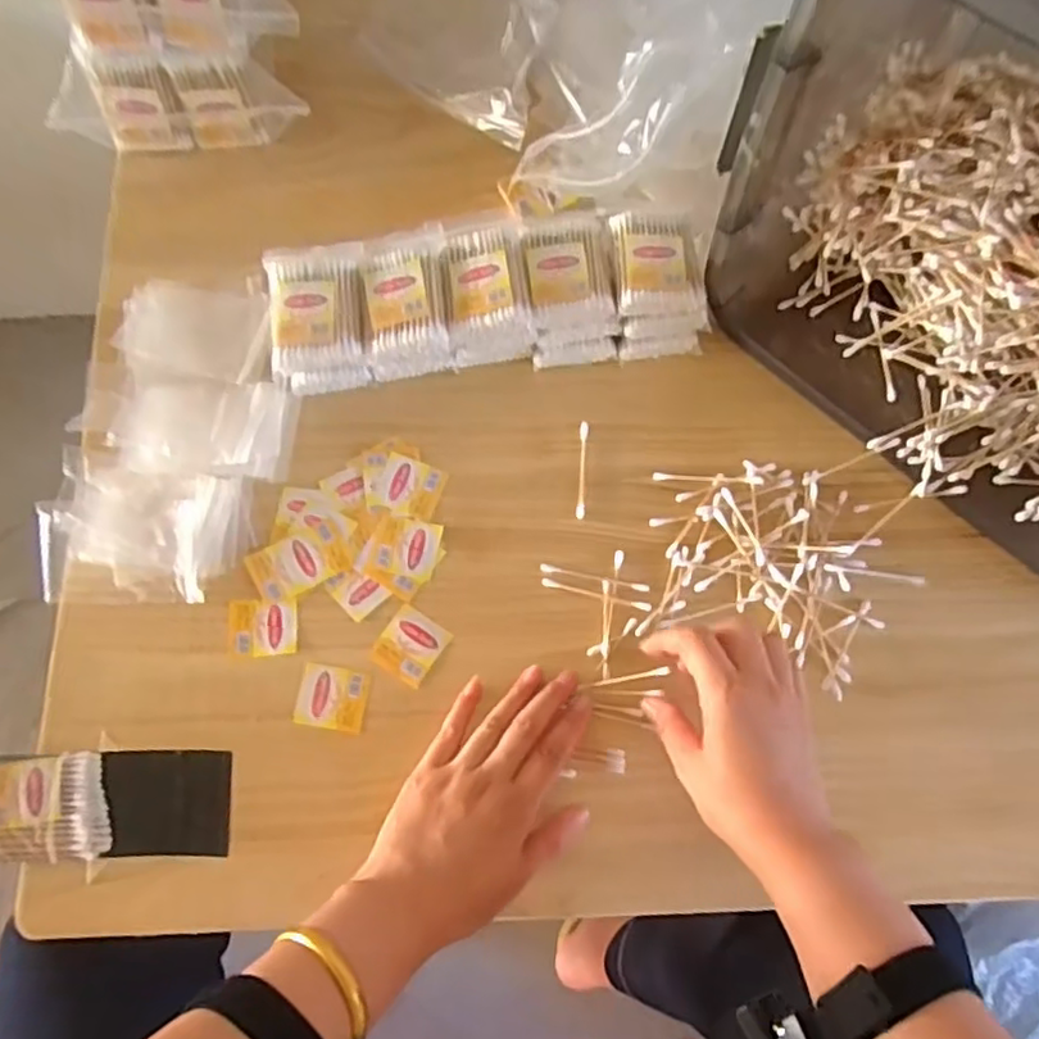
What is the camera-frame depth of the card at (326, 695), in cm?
50.7
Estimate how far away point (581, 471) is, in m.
0.546
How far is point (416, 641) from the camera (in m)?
0.511
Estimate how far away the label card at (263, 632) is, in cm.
51.9
